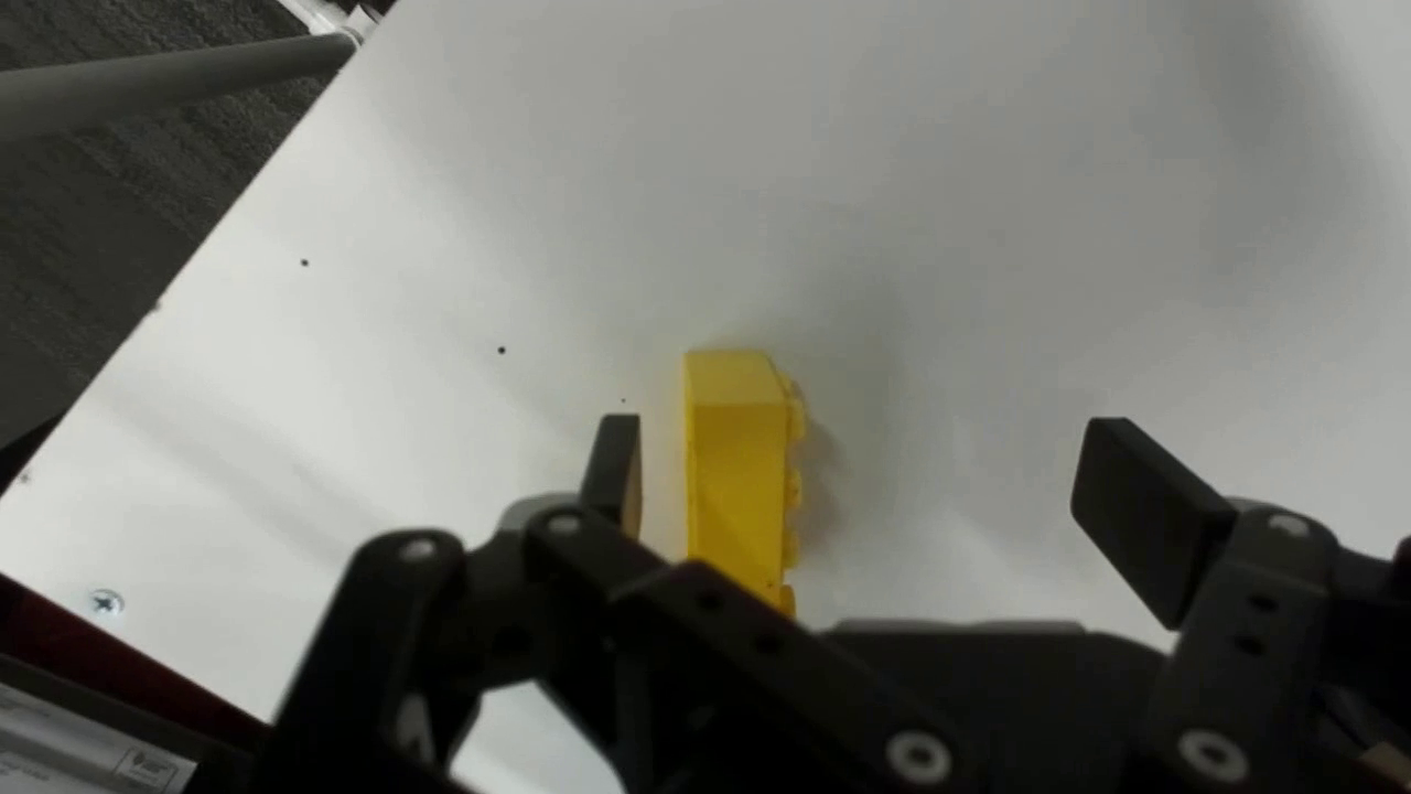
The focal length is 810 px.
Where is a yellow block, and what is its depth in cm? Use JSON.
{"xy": [736, 475], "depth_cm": 16.7}
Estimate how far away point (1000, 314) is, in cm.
19.1
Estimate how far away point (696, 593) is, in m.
0.091
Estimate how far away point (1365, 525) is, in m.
0.225
